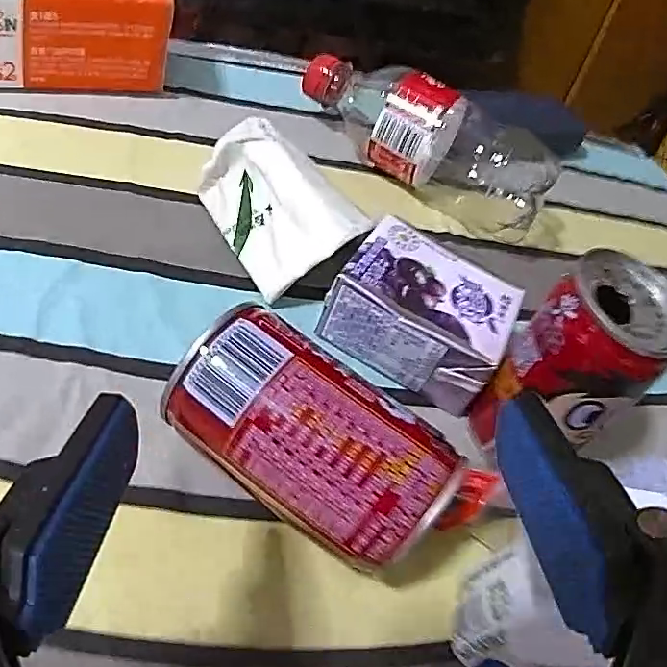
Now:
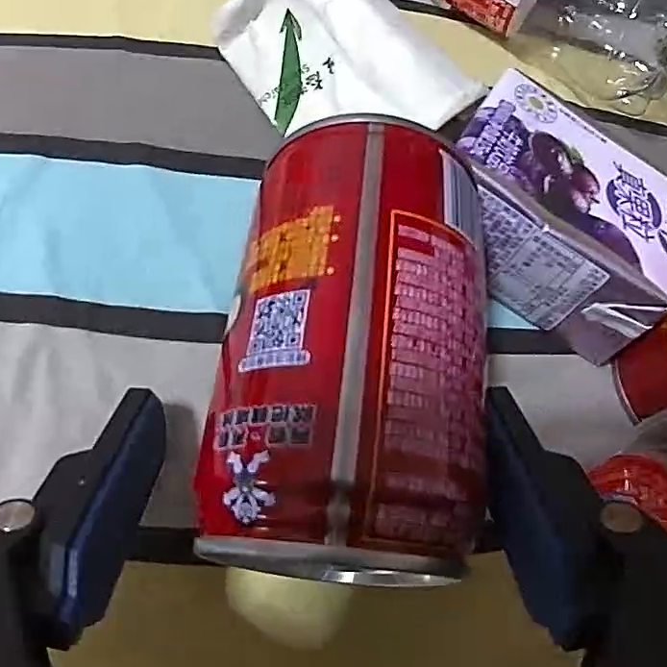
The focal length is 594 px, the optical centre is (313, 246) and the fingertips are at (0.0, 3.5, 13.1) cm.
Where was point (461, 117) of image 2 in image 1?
[353, 246]
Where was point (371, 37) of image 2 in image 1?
[299, 193]
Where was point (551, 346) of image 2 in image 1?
[417, 401]
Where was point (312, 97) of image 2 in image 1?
[258, 231]
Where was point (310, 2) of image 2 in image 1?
[259, 166]
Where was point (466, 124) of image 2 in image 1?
[354, 252]
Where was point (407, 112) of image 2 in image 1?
[318, 245]
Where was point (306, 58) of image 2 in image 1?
[255, 204]
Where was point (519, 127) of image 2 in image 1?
[388, 255]
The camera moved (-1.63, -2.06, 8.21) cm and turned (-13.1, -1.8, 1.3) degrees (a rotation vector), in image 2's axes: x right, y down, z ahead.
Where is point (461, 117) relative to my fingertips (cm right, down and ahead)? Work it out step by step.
Match in image 1: (353, 246)
Lens distortion: too large to triangulate
Estimated depth: about 15.3 cm
Right of the camera: about 4.0 cm
Down from the camera: about -3.5 cm
From the fingertips = (right, down, depth) - fingertips = (4.0, -3.5, 15.3) - (0.0, 3.5, 13.1) = (4.0, -7.0, 2.2) cm
Between the fingers? no
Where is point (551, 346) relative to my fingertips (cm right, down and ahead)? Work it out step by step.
Match in image 1: (417, 401)
Lens distortion: too large to triangulate
Estimated depth: about 15.4 cm
Right of the camera: about 6.6 cm
Down from the camera: about 2.8 cm
From the fingertips = (right, down, depth) - fingertips = (6.6, 2.8, 15.4) - (0.0, 3.5, 13.1) = (6.6, -0.7, 2.3) cm
Between the fingers? no
